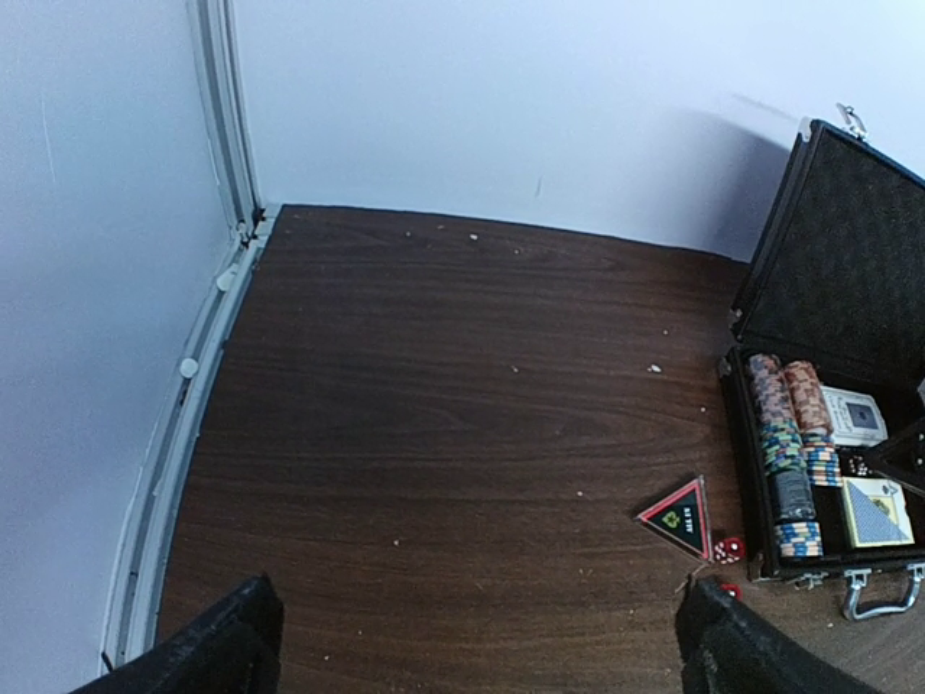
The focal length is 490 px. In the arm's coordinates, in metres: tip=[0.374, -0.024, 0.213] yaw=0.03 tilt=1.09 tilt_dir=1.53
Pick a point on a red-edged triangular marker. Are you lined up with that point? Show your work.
Red-edged triangular marker: pixel (680, 516)
Spot straight below the gripper: (429, 658)
Gap right in the picture: about 0.176 m
Gap up in the picture: about 0.094 m
Picture right, in the arm's axes = (cos(yaw), sin(yaw)) = (cos(0.03), sin(0.03)) = (1.000, 0.030)
Picture up, in the arm's axes = (-sin(yaw), cos(yaw)) = (-0.030, 1.000)
Move = gap right * picture right + gap up * picture up = 0.176 * (1.000, 0.030) + 0.094 * (-0.030, 1.000) = (0.173, 0.099) m
Target = tip + move = (0.374, -0.024) + (0.173, 0.099) = (0.547, 0.075) m
Length of the move = sqrt(0.173^2 + 0.099^2) = 0.199 m
Lined up (within 0.02 m)? 0.199 >= 0.02, so no
